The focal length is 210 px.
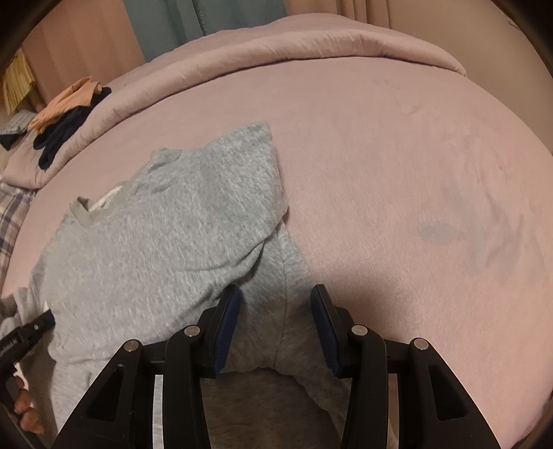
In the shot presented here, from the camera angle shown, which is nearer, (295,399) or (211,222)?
(295,399)

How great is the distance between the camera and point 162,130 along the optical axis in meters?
0.266

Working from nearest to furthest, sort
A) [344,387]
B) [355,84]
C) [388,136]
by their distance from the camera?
1. [344,387]
2. [388,136]
3. [355,84]

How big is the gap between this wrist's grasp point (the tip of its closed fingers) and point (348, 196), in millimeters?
83

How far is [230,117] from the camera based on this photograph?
238 millimetres

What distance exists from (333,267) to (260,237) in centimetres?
4.5

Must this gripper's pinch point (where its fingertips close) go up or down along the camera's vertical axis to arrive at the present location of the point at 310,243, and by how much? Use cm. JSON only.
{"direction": "up", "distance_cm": 3.3}

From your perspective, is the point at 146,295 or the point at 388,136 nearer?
the point at 146,295

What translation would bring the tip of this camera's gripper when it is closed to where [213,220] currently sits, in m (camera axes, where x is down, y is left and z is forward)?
(-0.047, 0.043, 0.007)

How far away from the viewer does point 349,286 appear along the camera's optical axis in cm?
10.9

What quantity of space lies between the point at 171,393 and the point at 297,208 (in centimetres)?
12.5

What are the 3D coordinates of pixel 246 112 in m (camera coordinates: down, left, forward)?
(-0.160, 0.038, 0.237)

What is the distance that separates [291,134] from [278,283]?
14.9cm

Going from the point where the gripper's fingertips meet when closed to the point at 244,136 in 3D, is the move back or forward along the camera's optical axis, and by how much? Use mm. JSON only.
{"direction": "forward", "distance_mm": 28}

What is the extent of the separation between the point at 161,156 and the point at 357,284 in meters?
0.211

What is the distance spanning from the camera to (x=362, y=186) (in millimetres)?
143

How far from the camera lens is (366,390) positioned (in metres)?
0.046

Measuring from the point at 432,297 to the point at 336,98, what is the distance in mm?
252

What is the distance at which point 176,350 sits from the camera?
0.198ft

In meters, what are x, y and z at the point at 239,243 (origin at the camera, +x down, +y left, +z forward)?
(0.004, 0.022, 0.124)

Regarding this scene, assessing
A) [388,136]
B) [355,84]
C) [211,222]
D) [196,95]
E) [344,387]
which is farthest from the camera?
[196,95]

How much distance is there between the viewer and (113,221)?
0.164m

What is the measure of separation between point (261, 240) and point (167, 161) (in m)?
0.142

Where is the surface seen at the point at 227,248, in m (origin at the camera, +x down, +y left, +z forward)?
(0.007, 0.029, 0.125)

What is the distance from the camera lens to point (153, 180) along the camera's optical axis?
0.172 meters

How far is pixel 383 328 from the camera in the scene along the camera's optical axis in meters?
0.093

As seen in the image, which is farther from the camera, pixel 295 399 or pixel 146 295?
pixel 146 295
